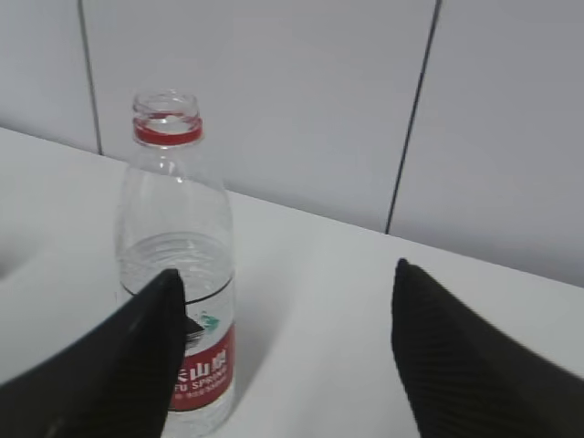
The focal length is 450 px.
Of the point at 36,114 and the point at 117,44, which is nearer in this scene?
the point at 117,44

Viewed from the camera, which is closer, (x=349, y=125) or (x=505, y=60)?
(x=505, y=60)

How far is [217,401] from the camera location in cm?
28.8

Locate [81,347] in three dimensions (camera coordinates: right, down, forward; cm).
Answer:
(-3.7, 2.5, 7.9)

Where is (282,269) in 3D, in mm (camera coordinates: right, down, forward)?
(-12, 69, 456)

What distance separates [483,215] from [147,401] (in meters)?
0.47

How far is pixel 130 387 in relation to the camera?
0.263 feet

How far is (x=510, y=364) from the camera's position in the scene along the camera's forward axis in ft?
0.24

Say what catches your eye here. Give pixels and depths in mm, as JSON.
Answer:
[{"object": "bottle", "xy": [203, 361], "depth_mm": 261}]

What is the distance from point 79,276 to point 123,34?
0.29 m

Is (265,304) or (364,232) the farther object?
(364,232)

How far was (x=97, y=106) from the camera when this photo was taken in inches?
23.52

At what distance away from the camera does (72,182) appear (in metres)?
0.56

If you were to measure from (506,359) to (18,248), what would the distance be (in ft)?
1.60

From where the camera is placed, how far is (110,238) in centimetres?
47.6

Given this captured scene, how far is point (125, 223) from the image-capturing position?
0.761 ft

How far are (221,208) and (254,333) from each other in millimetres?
175

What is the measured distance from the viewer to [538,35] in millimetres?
400
